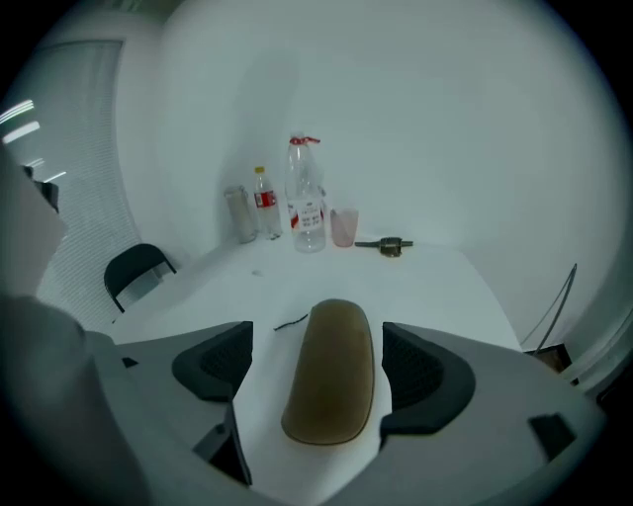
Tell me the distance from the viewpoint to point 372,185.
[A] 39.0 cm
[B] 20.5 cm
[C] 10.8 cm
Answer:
A
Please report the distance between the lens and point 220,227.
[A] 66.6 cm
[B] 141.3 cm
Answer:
A
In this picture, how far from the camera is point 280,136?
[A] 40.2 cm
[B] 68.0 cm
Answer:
A
